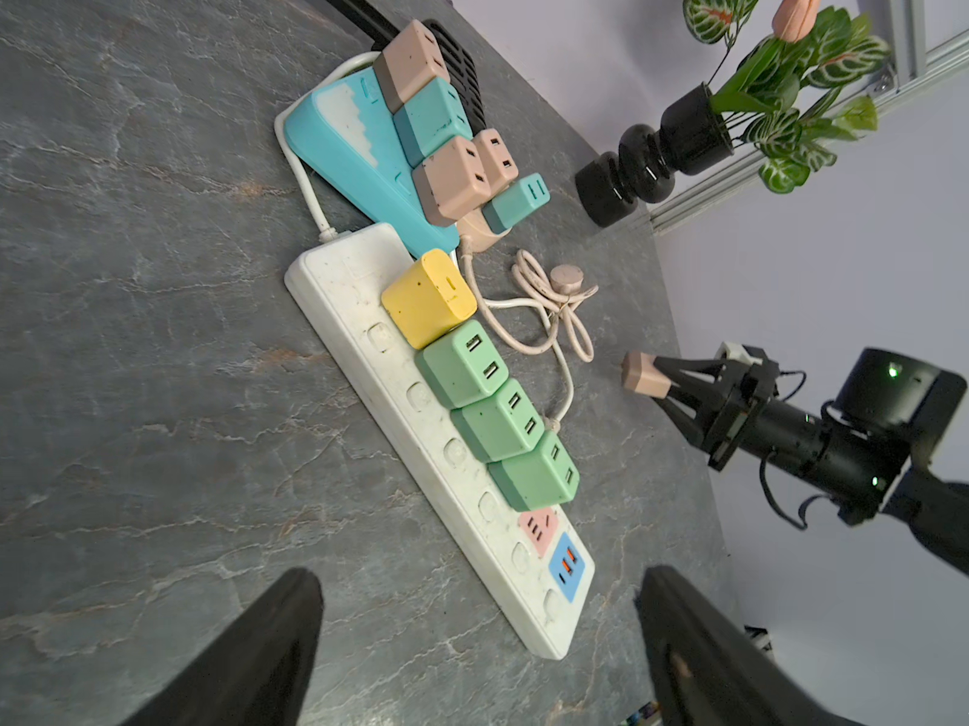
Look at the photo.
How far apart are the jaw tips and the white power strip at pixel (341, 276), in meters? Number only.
0.191
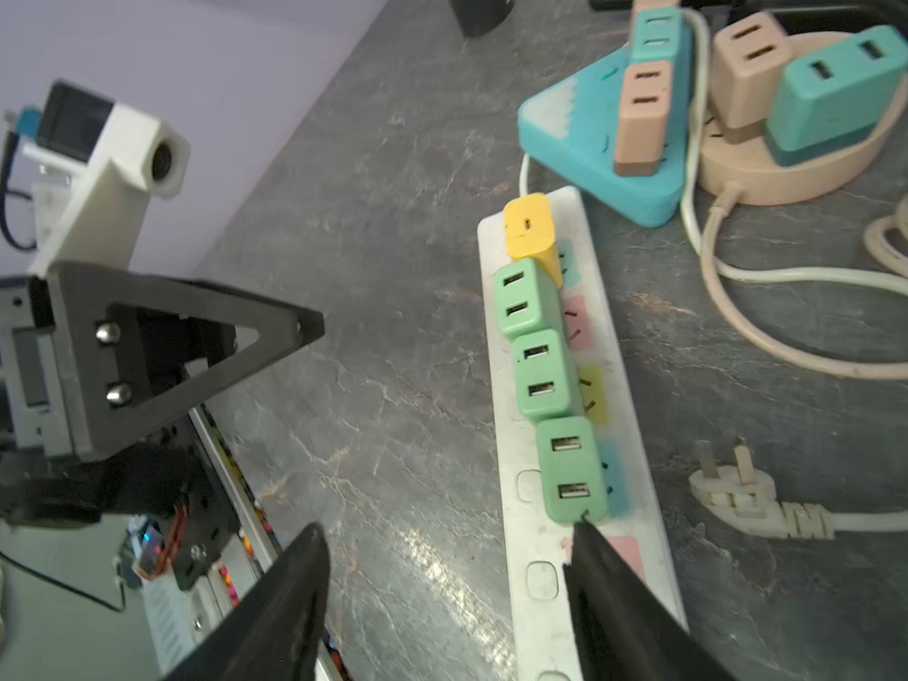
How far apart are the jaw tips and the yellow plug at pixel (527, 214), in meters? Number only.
0.185
